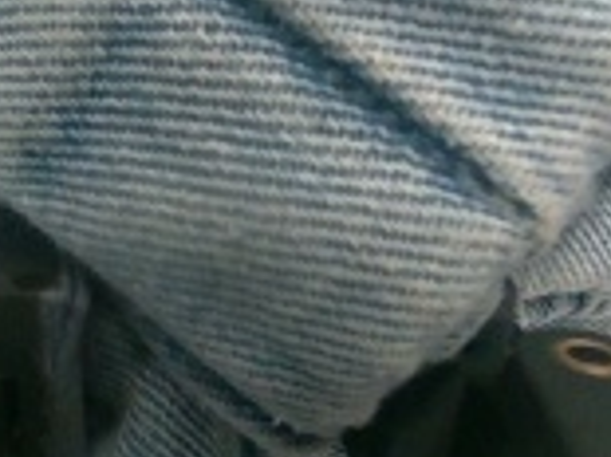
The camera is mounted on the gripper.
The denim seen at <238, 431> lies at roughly 8 cm from the camera.
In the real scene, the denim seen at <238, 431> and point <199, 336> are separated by 1 cm, point to point.
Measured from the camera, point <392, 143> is 7 cm away.
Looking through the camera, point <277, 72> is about 7 cm away.
